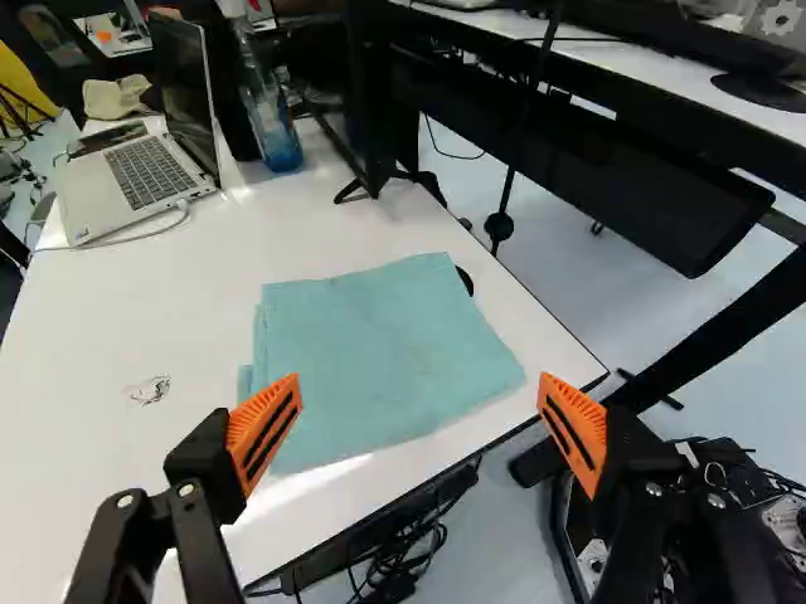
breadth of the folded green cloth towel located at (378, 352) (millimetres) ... 250
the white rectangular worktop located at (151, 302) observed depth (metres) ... 0.367
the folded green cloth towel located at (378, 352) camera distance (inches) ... 12.4
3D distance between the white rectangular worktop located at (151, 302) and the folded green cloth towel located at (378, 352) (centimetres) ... 29.7
